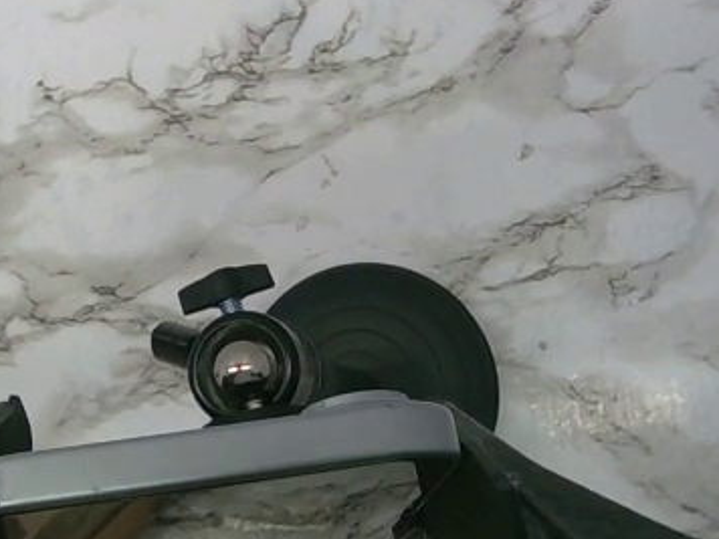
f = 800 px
> Were the silver-edged phone exchanged with an item placed at the very middle of the picture, in which direction, left or right, would the item be carried?
Left.
> Which direction of camera yaw, left or right, would bring the silver-edged phone closer to the middle of the image?
Left.
